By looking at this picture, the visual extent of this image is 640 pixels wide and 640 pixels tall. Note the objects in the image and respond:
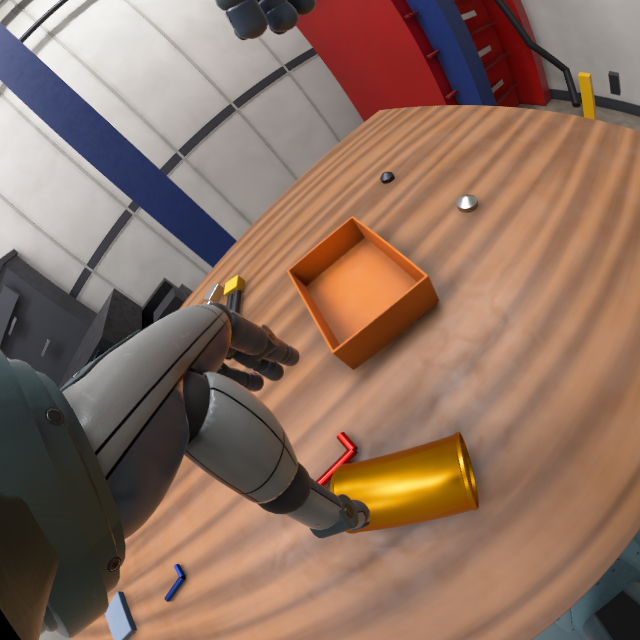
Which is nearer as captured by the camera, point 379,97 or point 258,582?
point 258,582

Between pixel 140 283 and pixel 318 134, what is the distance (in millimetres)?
2107

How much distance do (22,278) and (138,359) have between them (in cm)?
257.5

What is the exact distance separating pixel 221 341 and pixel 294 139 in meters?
2.754

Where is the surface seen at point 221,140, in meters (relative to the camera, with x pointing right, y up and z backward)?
(-0.809, 1.474, -2.015)

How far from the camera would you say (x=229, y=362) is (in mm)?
450

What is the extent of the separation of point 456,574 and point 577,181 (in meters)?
0.452

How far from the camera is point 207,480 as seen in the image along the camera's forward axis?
0.345m

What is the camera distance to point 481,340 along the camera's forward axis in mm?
247

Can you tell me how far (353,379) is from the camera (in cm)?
30.8

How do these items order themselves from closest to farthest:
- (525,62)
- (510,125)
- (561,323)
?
(561,323) < (510,125) < (525,62)

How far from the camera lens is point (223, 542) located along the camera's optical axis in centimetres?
27.6

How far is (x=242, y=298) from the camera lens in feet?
1.735

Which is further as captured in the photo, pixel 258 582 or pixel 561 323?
pixel 258 582

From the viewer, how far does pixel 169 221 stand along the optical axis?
1.162 m

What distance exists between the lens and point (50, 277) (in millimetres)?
1720

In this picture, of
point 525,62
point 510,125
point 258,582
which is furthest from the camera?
point 525,62

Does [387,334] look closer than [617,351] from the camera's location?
No

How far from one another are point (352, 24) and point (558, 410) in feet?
6.962

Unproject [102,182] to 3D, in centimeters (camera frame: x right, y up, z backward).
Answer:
(-168.8, 106.7, -167.2)

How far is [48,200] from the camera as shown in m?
1.463

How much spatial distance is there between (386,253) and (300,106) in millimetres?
2590

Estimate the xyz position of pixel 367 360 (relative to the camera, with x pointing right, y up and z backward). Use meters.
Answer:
(0.051, -0.043, -0.311)
